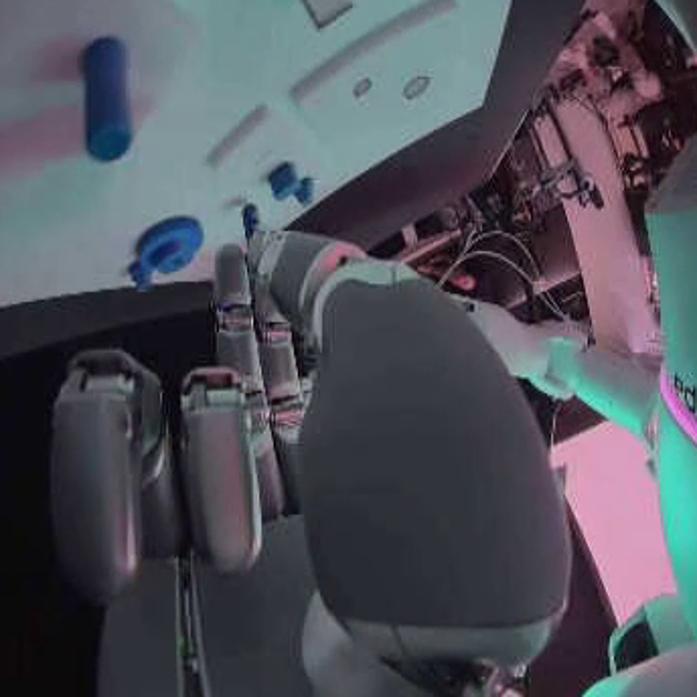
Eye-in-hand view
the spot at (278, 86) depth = 12.7 cm
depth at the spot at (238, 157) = 16.4 cm
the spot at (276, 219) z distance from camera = 28.8 cm
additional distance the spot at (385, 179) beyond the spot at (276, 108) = 19.8 cm
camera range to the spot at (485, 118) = 27.5 cm
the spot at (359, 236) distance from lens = 55.5 cm
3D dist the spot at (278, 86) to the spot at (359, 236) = 43.7 cm
